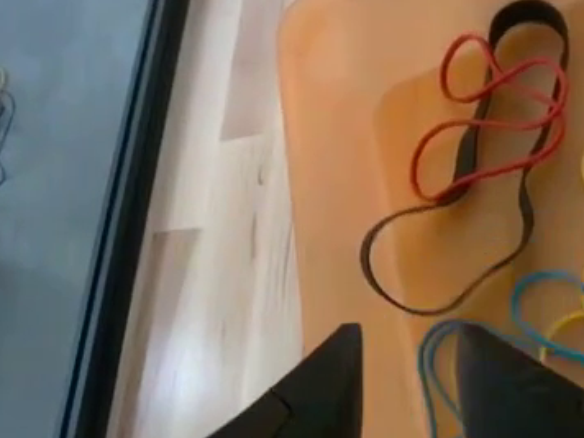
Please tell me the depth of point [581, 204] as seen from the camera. I'd estimate 7.6in.
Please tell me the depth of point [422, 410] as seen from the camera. I'd estimate 8.1in.
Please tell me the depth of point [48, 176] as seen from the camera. I'd estimate 88.0in.
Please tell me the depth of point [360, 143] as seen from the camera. I'd estimate 10.6in.
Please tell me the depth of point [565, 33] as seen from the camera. I'd estimate 8.3in.
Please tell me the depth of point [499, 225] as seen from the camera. I'd estimate 8.3in.
